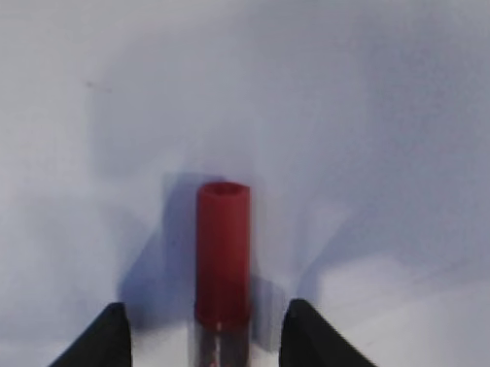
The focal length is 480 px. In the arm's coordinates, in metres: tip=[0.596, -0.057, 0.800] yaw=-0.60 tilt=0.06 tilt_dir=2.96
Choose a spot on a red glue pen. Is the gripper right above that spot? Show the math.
Red glue pen: pixel (222, 292)
Where the gripper would land: (202, 314)
Offset right in the image: about 0.005 m
Offset up in the image: about 0.012 m
Image right, in the arm's axes = (cos(yaw), sin(yaw)) = (cos(-0.60), sin(-0.60)) = (0.825, -0.565)
Image up, in the arm's axes = (-sin(yaw), cos(yaw)) = (0.565, 0.825)
Move = offset right * image right + offset up * image up = 0.005 * (0.825, -0.565) + 0.012 * (0.565, 0.825) = (0.011, 0.007) m
Goal = tip + move = (0.596, -0.057) + (0.011, 0.007) = (0.607, -0.050) m
Distance to move = sqrt(0.011^2 + 0.007^2) = 0.013 m
Lined up (within 0.02 m)? 0.013 < 0.02, so yes
